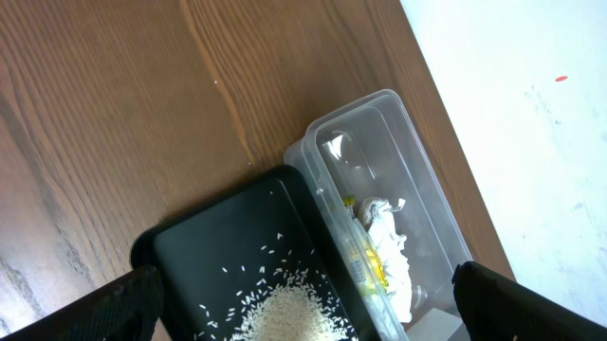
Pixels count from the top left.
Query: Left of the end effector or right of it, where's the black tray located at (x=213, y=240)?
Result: In this image, the black tray located at (x=213, y=240) sits on the gripper's left.
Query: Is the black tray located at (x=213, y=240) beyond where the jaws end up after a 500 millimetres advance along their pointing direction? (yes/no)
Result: No
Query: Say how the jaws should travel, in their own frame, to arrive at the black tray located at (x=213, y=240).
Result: In the gripper's own frame, the offset from the fingertips to the black tray located at (x=213, y=240) is 100 millimetres to the left, 144 millimetres down and 198 millimetres forward.
